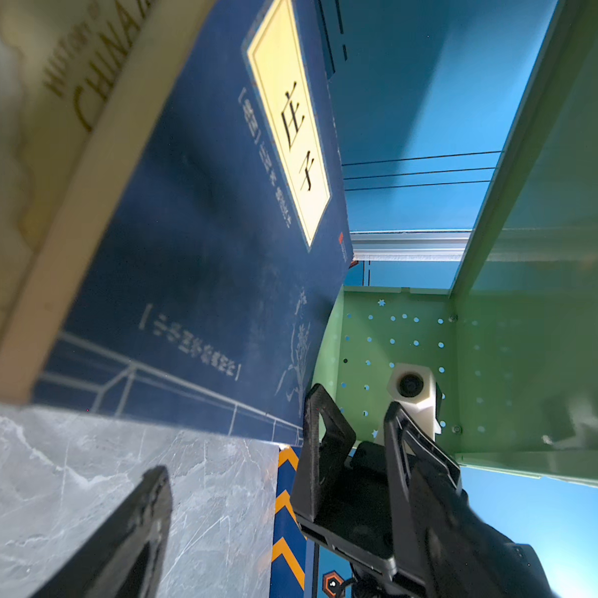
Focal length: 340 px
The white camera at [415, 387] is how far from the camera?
27.9 cm

